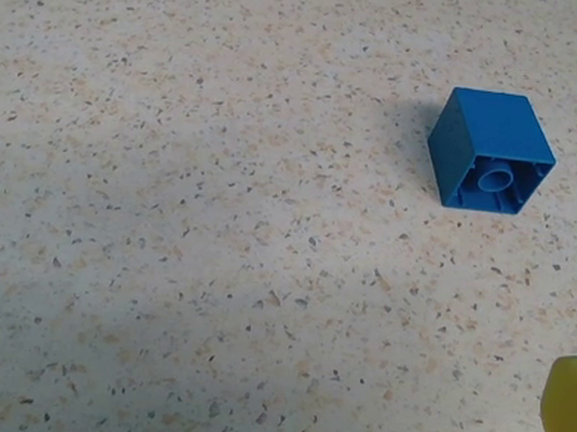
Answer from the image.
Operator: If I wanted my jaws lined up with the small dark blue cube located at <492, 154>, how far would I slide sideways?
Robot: 0.085 meters right, more or less.
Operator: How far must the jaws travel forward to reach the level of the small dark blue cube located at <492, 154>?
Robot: 0.124 meters ahead.
